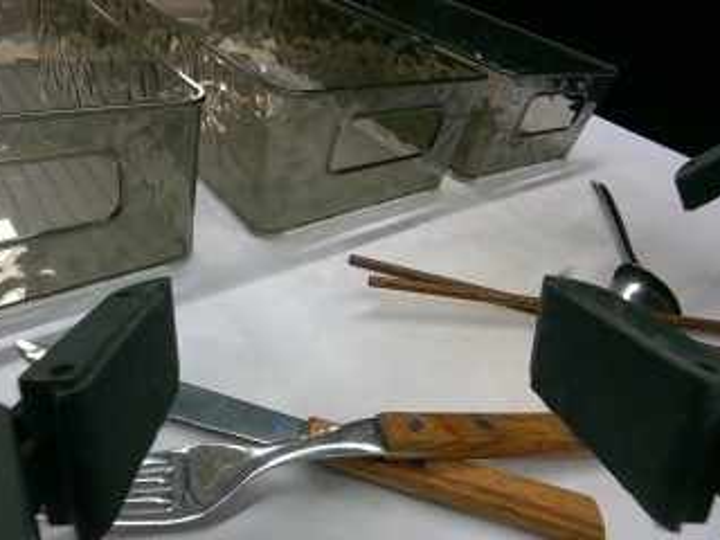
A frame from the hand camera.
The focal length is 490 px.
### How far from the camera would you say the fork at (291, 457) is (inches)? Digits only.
5.7

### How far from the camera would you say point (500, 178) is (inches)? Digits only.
14.7

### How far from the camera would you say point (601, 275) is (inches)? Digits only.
11.8

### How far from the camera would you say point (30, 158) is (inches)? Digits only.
5.6

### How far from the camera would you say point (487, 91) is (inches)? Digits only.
12.5

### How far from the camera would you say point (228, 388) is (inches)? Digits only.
6.7

